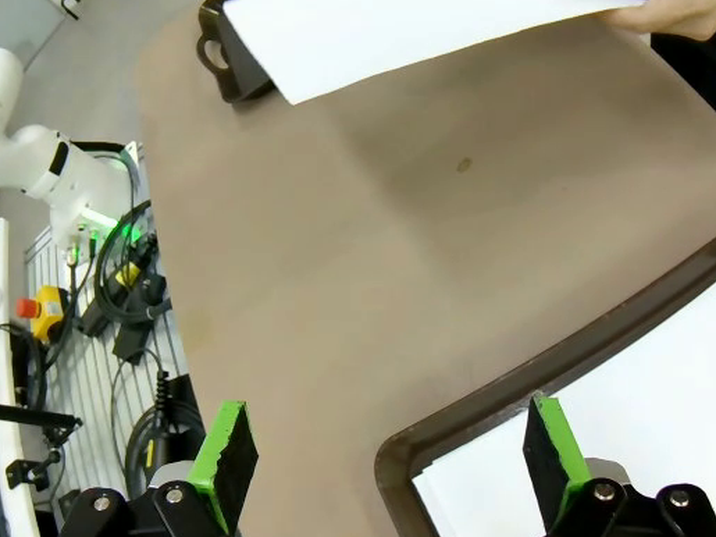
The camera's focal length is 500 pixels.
The actual distance between the spot at pixel [370, 303] and the spot at pixel [473, 441] is close to 15.5 cm.
The spot at pixel [218, 313] has a depth from the camera of 52.5 cm.
The image puts the spot at pixel [412, 17] at a depth of 31.5 cm.
